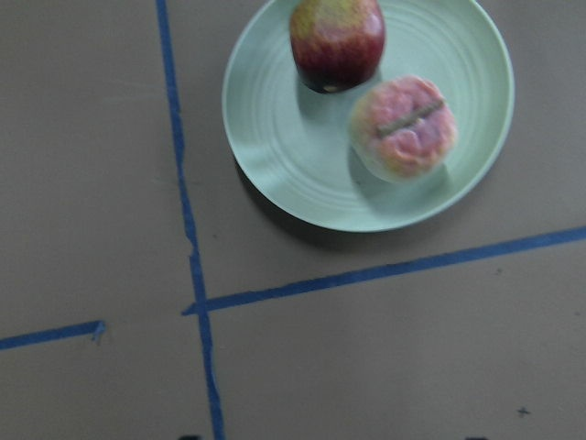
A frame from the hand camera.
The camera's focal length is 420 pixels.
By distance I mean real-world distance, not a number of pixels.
Question: Point 187,30 is how far from point 357,341? No need to be exact. Answer in a sentence.
Answer: The distance is about 322 mm.

Question: Point 57,17 is how far from the camera? No need to be exact. Tell me briefly.
Answer: 422 mm.

Question: Between point 363,101 and point 187,30, which is at greater depth? Answer in a sentence.
Answer: That's point 187,30.

Question: i need the depth for point 289,191
No need to be exact. Tell me briefly.
Answer: Around 353 mm.

Question: Find the real distance, not the image one, between point 363,101 and point 57,17. No need to be exact. Answer in a sentence.
Answer: It comes to 332 mm.

Question: What's the camera's distance to point 357,341? No need to be exact. Answer in a sentence.
Answer: That's 343 mm.

Question: What is the Euclidean distance between point 282,351 and point 289,191? No need to be exact. Tell me briefly.
Answer: Roughly 133 mm in a straight line.

